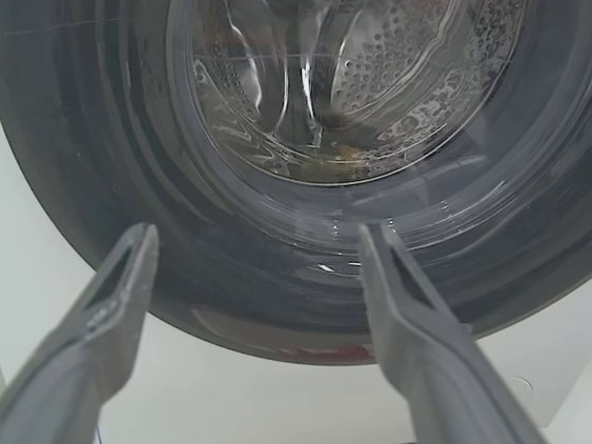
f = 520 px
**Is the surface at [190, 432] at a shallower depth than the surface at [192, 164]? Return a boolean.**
false

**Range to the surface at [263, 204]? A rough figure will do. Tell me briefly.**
17in or so.

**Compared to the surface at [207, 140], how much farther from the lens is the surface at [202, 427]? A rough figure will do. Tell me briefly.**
By about 7in.

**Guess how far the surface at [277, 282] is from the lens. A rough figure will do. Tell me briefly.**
About 17in from the camera.

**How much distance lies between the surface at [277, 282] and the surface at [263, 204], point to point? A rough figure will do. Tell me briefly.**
Roughly 3in in a straight line.

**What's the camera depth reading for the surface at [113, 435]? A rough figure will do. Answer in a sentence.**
It's 21in away.

